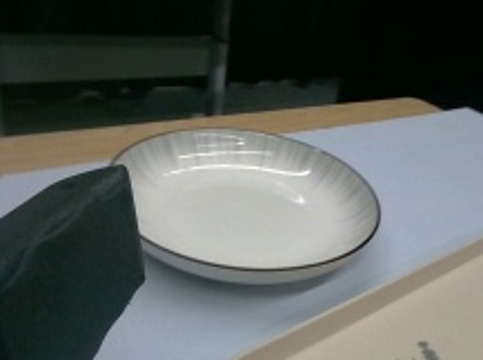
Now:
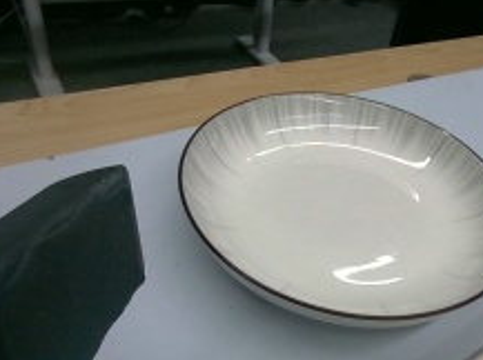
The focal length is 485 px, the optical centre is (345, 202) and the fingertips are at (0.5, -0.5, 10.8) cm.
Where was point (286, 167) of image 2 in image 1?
[197, 182]
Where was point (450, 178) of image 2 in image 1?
[337, 191]
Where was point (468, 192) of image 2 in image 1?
[349, 200]
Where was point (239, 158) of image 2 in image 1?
[158, 175]
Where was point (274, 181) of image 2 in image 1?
[189, 193]
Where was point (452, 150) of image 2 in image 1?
[338, 169]
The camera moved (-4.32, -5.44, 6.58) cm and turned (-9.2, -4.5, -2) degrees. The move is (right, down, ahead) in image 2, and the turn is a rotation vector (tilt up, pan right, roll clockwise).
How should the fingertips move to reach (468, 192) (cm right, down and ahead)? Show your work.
In image 1: (349, 200)
Lens distortion: small
With the camera's turn undone = (349, 200) rotated by (9.2, 4.5, 2) degrees = (389, 122)
Shift in x = 389 - 468 = -79 px
Pixels from centre = 389 - 345 = 44 px
Depth = (focal length · move right - pixels from centre · move ahead) / shift = (485 · (-4.32) - 44 · 6.58) / (-79) = (-2095.2 - 289.52) / (-79) = -2384.72 / (-79) = 30.2 cm
Right of the camera = (x - centre x) · depth / focal length = (468 - 345) · 30.2 / 485 = 7.7 cm
Down from the camera = (y - centre y) · depth / focal length = (192 - 202) · 30.2 / 485 = -0.6 cm
Offset = (right, down, depth) - fingertips = (7.7, -0.6, 30.2) - (0.5, -0.5, 10.8) = (7.2, -0.1, 19.4) cm
Between the fingers? no
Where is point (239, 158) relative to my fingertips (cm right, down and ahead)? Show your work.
In image 1: (158, 175)
Lens distortion: small
With the camera's turn undone = (158, 175) rotated by (9.2, 4.5, 2) degrees = (199, 91)
Shift in y = 91 - 158 = -67 px
Pixels from centre = 91 - 202 = -111 px
Depth = (focal length · move down - pixels from centre · move ahead) / shift = (485 · (-5.44) - (-111) · 6.58) / (-67) = (-2638.4 - (-730.38)) / (-67) = -1908.02 / (-67) = 28.5 cm
Right of the camera = (x - centre x) · depth / focal length = (239 - 345) · 28.5 / 485 = -6.2 cm
Down from the camera = (y - centre y) · depth / focal length = (158 - 202) · 28.5 / 485 = -2.6 cm
Offset = (right, down, depth) - fingertips = (-6.2, -2.6, 28.5) - (0.5, -0.5, 10.8) = (-6.7, -2.1, 17.7) cm
Between the fingers? no
